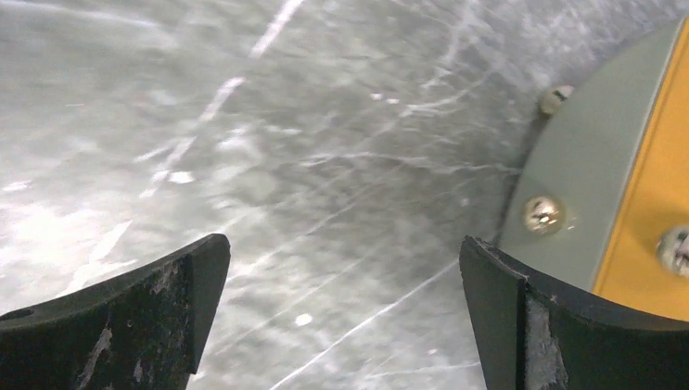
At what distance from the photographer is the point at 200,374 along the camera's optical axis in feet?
0.793

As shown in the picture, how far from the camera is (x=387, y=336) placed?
10.67 inches

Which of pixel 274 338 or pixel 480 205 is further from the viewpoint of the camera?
pixel 480 205

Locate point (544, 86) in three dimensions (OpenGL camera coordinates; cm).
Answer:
(14.0, 7.6, -27.5)

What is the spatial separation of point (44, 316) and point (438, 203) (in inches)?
8.84

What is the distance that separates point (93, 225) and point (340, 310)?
149 millimetres

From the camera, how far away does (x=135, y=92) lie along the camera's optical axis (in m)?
0.211

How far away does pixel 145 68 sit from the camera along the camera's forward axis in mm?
211

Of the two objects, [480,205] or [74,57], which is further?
[480,205]

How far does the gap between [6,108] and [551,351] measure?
24.7 centimetres

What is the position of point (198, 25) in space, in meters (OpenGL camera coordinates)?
(-0.077, 0.090, -0.214)

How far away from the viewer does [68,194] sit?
0.690 feet

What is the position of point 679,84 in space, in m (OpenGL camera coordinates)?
(0.149, 0.049, -0.172)

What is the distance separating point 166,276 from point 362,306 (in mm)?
174

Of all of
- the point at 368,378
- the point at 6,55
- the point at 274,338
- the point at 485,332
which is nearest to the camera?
the point at 485,332

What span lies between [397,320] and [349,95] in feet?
0.495

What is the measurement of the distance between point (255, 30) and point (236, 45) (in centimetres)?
1.3

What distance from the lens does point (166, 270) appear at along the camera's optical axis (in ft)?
0.365

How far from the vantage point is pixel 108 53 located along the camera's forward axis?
206 millimetres

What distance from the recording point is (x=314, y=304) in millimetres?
254

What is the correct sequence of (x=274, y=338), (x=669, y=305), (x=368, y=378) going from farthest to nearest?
(x=368, y=378) → (x=274, y=338) → (x=669, y=305)

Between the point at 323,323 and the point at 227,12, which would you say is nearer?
the point at 227,12

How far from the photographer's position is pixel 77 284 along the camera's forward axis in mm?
217
